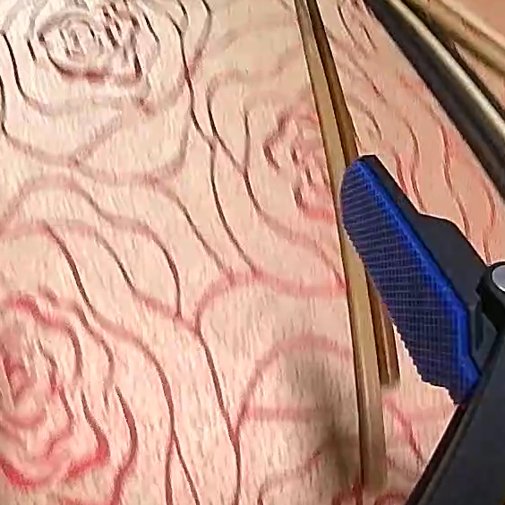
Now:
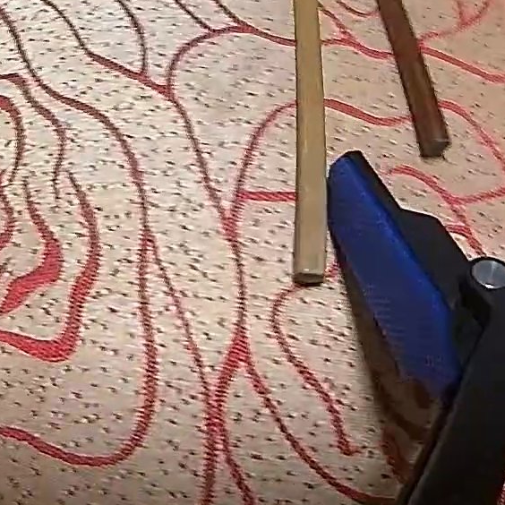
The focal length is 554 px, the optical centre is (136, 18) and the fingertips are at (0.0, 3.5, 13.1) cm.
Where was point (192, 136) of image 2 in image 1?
[211, 366]
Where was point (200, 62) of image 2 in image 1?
[222, 304]
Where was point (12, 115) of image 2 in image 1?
[71, 337]
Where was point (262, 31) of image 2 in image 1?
[273, 279]
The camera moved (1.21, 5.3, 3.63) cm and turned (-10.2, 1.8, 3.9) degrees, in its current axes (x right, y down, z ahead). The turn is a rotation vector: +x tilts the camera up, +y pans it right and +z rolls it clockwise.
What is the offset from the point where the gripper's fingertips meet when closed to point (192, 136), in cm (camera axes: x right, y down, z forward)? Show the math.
In image 1: (211, 366)
Lens distortion: too large to triangulate
Depth by eye ≈ 13.5 cm
Right of the camera = (x − centre x) × depth ÷ focal length = (192 − 136) × 13.5 ÷ 554 = 1.4 cm
Down from the camera = (y − centre y) × depth ÷ focal length = (136 − 18) × 13.5 ÷ 554 = 2.9 cm
Offset = (right, down, depth) − fingertips = (1.4, 2.9, 13.5) − (0.0, 3.5, 13.1) = (1.4, -0.6, 0.4) cm
Between the fingers? maybe
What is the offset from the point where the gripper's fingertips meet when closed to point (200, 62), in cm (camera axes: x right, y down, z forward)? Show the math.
In image 1: (222, 304)
Lens distortion: too large to triangulate
Depth by eye ≈ 15.0 cm
Right of the camera = (x − centre x) × depth ÷ focal length = (200 − 136) × 15.0 ÷ 554 = 1.7 cm
Down from the camera = (y − centre y) × depth ÷ focal length = (62 − 18) × 15.0 ÷ 554 = 1.2 cm
Offset = (right, down, depth) − fingertips = (1.7, 1.2, 15.0) − (0.0, 3.5, 13.1) = (1.7, -2.3, 1.9) cm
Between the fingers? no
